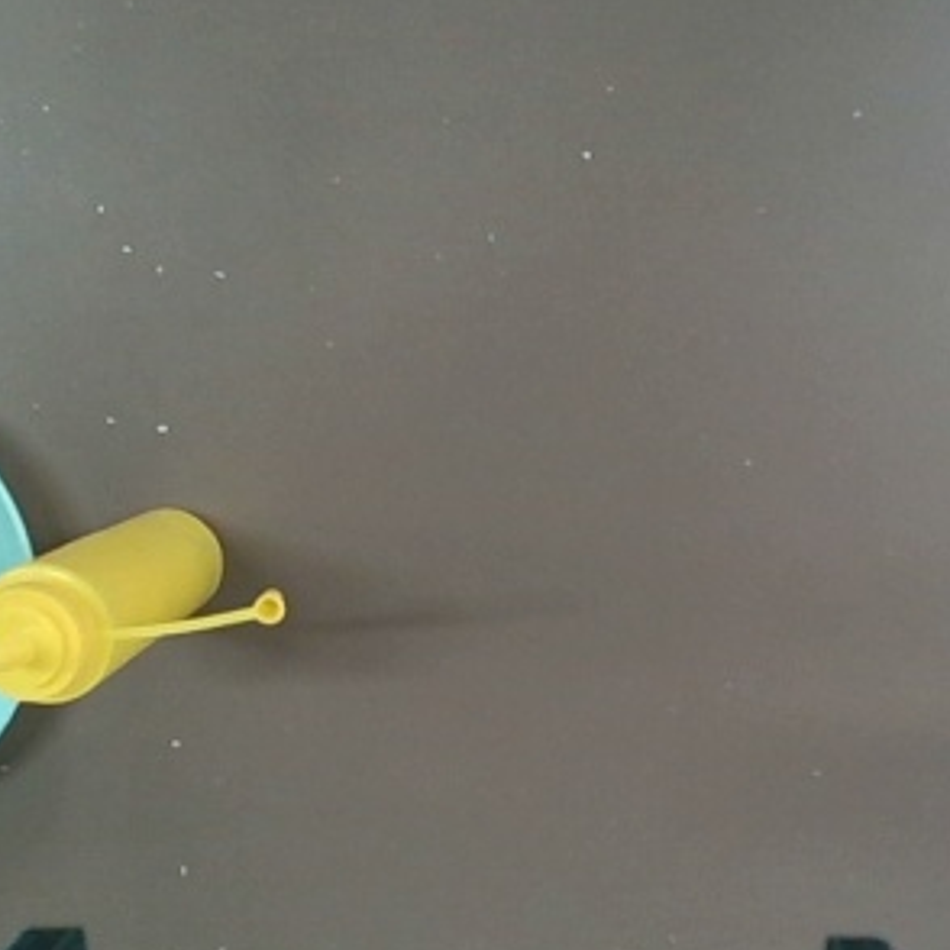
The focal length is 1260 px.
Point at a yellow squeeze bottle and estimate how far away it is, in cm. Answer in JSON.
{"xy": [72, 615], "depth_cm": 41.0}
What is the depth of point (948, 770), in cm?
56.0
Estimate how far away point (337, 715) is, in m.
0.56
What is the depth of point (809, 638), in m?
0.55
